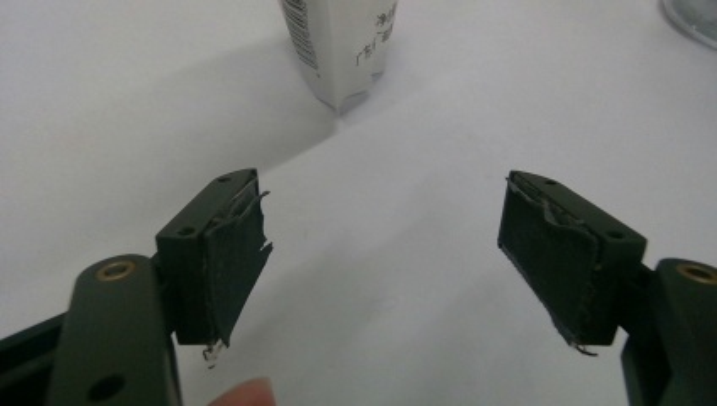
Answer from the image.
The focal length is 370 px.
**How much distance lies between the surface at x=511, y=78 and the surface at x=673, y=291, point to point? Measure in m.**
About 0.156 m.

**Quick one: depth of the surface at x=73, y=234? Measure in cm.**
About 13.6 cm.

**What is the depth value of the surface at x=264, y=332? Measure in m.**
About 0.123 m.

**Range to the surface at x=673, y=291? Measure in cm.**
About 6.3 cm.

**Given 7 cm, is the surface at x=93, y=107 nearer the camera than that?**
No.

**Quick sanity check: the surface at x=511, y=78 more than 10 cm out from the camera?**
Yes.

